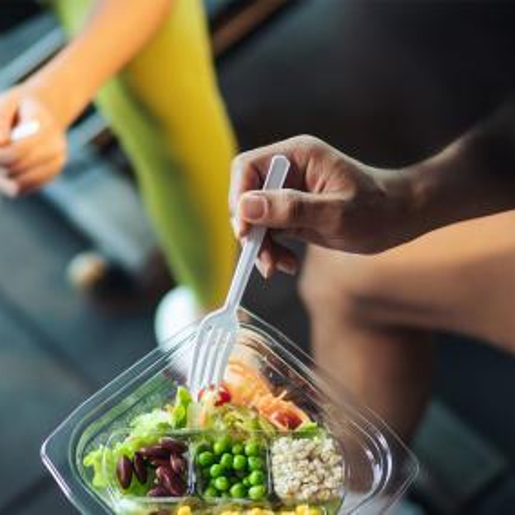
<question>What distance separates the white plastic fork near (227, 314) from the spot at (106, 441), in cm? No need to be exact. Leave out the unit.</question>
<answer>11</answer>
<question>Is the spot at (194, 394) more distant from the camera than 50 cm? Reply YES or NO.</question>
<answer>YES.</answer>
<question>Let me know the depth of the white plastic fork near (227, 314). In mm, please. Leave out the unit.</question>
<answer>910</answer>
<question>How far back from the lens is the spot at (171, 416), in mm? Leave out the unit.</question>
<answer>900</answer>
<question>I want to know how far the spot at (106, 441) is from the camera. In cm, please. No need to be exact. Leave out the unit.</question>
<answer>91</answer>
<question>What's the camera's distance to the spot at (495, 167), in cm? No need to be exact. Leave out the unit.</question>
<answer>84</answer>
